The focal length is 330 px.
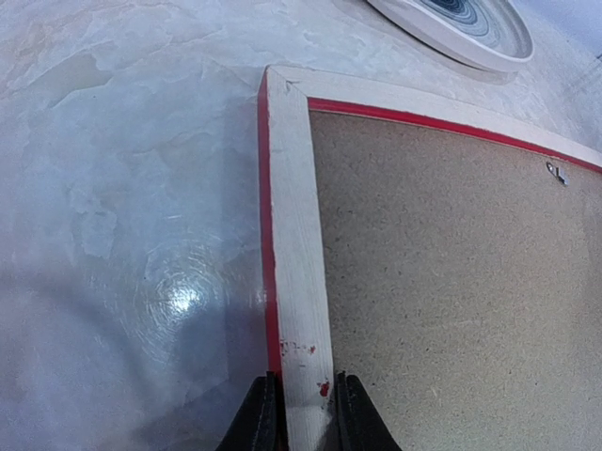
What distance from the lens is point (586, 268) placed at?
0.152 m

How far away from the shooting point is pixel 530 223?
0.145 meters

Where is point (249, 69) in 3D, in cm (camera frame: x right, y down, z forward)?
(-2.4, -7.2, 14.1)

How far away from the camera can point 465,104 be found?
0.488ft

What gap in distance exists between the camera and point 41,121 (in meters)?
0.106

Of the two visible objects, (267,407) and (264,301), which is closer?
(267,407)

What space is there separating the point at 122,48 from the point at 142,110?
1.70 inches

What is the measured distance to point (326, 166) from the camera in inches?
4.84

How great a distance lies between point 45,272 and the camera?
3.61 inches

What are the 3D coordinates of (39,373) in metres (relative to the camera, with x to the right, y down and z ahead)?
(-0.089, 0.050, 0.080)

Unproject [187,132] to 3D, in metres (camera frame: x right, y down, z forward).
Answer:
(-0.045, -0.037, 0.123)

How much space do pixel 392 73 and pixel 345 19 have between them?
4.8 centimetres

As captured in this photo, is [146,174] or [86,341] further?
[146,174]

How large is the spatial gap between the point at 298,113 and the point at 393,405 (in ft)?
0.362

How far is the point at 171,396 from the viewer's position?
92 mm

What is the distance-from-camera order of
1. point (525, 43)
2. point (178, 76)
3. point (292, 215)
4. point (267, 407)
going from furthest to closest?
1. point (525, 43)
2. point (178, 76)
3. point (292, 215)
4. point (267, 407)

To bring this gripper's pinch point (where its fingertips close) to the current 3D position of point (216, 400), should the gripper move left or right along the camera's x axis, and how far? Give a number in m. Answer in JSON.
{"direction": "left", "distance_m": 0.029}

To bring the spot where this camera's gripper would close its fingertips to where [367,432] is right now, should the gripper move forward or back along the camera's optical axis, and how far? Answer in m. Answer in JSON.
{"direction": "back", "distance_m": 0.032}

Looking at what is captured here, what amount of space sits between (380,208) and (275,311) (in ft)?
0.187

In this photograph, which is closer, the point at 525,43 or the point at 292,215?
the point at 292,215

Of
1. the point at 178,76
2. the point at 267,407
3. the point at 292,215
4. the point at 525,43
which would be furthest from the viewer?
the point at 525,43

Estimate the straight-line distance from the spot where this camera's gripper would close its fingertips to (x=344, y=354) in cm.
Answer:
1.8

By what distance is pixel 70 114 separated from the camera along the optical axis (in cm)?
11.1

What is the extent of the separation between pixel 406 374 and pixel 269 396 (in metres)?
0.053

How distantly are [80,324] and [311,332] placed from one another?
0.077 metres

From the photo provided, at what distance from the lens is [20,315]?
0.276ft

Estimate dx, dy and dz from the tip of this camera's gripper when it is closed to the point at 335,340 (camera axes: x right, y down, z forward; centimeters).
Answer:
(1.0, -1.3, 1.0)
